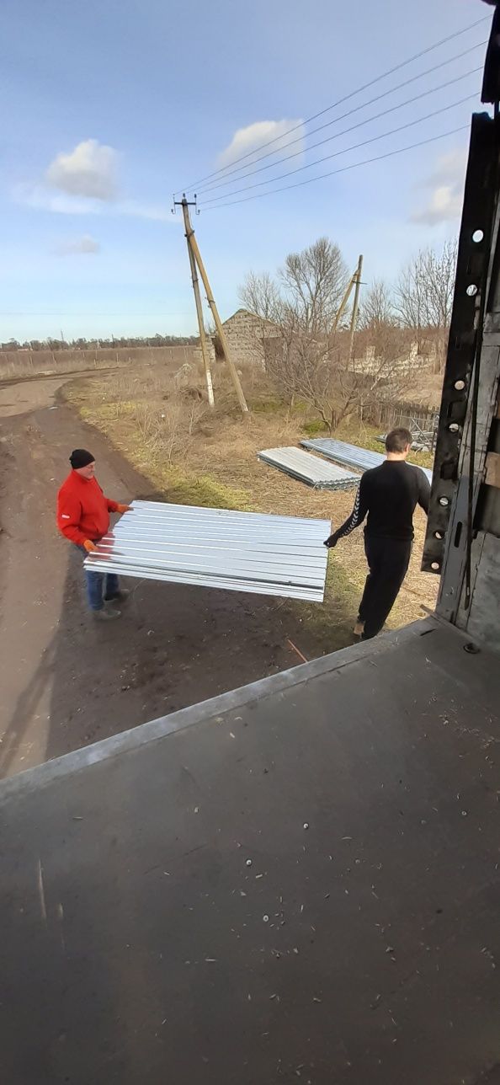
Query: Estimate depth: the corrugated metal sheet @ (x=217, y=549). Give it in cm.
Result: Roughly 484.6 centimetres.
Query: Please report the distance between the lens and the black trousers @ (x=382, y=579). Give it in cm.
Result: Roughly 449.5 centimetres.
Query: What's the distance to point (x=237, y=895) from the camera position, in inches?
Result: That's 88.3 inches.
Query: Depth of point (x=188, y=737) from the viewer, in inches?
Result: Somewhere near 101.8 inches.
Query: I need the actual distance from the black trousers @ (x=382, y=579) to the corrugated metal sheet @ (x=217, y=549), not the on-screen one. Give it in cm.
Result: Best guess: 140.5 centimetres.
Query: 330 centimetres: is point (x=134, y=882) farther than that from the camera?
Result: Nope
